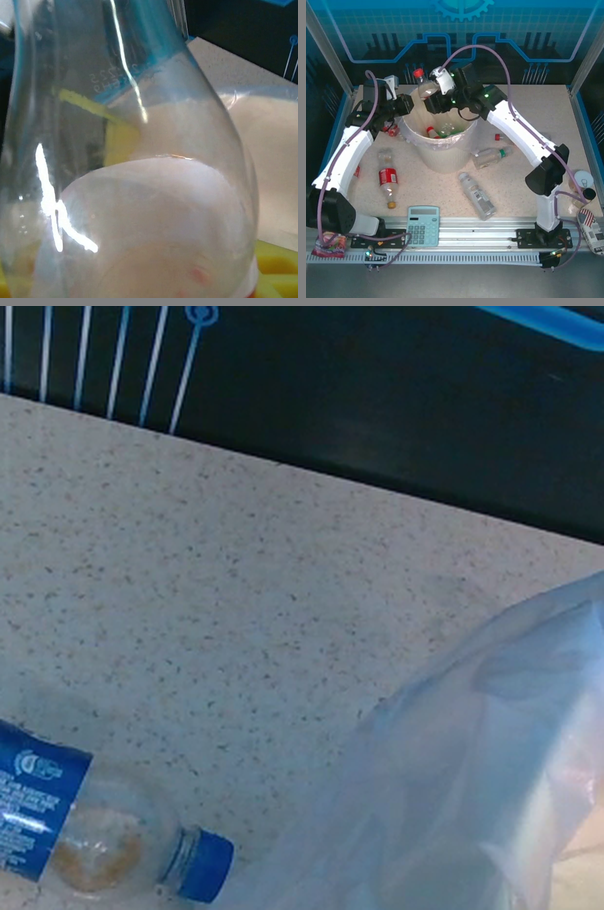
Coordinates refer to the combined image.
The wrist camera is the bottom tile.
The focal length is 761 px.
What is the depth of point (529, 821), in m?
0.084
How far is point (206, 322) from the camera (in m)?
0.407
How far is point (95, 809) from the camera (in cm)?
30.6
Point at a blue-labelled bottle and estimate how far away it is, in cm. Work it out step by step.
Pixel: (16, 813)
Edge pixels: (5, 870), (43, 740)
Size in pixels = sqrt((43 - 5)^2 + (870 - 740)^2) = 135 px
Real size: about 5.2 cm
Depth = focal length * real size / size in pixels = 761 * 5.2 / 135 = 29.3 cm
